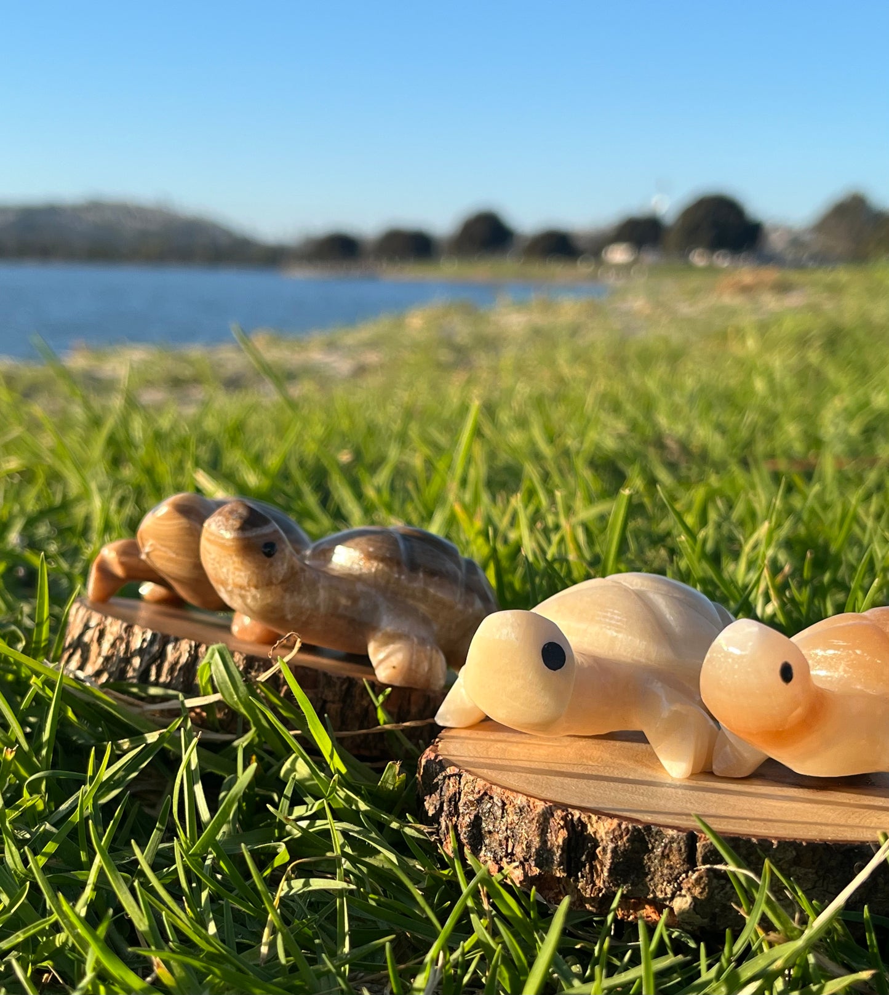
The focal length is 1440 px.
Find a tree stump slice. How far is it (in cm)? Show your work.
Pixel: (186, 646)
Endpoints: (69, 622), (430, 717)
Span in pixels = √((430 - 69)² + (717 - 622)²) = 373 px
Actual span ≈ 9.0 cm
Distance from the camera = focal length × actual span / span in pixels = 1440 × 9.0 / 373 = 34.7 cm
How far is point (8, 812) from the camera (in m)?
0.304
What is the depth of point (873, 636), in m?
0.277
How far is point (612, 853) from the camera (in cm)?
27.0
